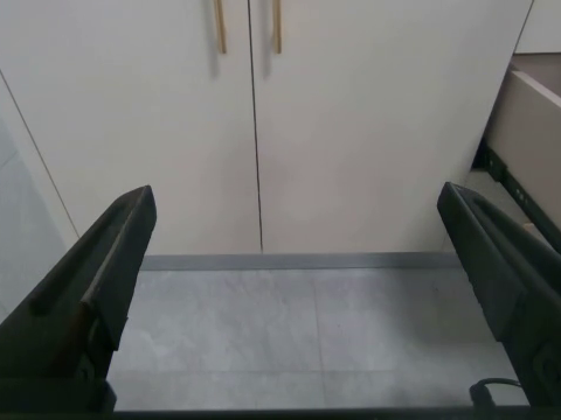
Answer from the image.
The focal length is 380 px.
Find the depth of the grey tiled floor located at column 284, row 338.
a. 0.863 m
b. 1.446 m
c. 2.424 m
a

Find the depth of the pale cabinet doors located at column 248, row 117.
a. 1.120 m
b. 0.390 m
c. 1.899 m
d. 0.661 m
d

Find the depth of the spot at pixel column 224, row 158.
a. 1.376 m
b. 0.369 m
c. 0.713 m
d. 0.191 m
c

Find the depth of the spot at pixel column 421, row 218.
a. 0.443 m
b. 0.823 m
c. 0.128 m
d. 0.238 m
b

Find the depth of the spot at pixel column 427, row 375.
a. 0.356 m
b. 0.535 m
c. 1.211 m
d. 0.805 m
d

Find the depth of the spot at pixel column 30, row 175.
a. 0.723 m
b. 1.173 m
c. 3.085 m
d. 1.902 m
a

